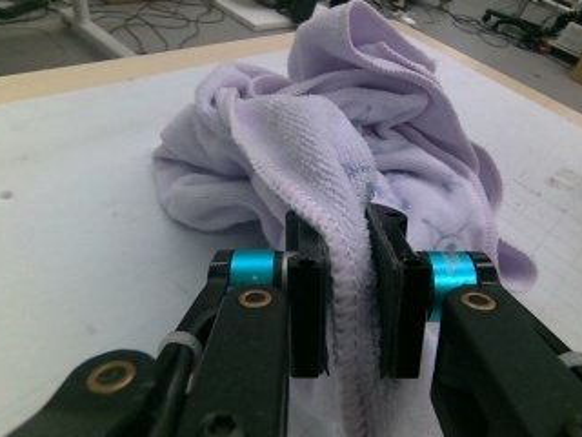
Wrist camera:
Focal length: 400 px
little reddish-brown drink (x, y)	no little reddish-brown drink in view
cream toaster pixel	not in this picture
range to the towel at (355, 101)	7.6 inches
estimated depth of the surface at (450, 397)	2.7 inches
